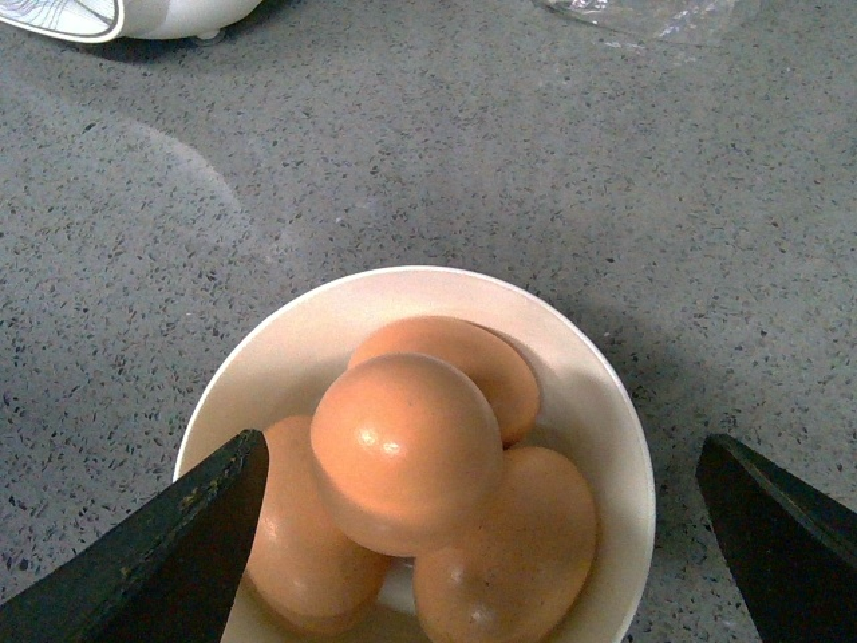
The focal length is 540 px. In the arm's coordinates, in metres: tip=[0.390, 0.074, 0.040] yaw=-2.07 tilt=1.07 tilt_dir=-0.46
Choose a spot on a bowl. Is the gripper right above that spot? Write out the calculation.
Bowl: pixel (277, 374)
Going straight down, the gripper lands at: (471, 448)
Offset right in the image ≈ -0.055 m
Offset up in the image ≈ 0.035 m
Image right, in the arm's axes = (cos(yaw), sin(yaw)) = (cos(-2.07), sin(-2.07)) = (-0.479, -0.878)
Image up, in the arm's axes = (-sin(yaw), cos(yaw)) = (0.878, -0.479)
Move = offset right × image right + offset up × image up = -0.055 × (-0.479, -0.878) + 0.035 × (0.878, -0.479) = (0.057, 0.032) m
Target = tip + move = (0.390, 0.074) + (0.057, 0.032) = (0.447, 0.106) m
Distance to move = √(0.057² + 0.032²) = 0.065 m
Lined up (within 0.02 m)? 0.065 ≥ 0.02, so no
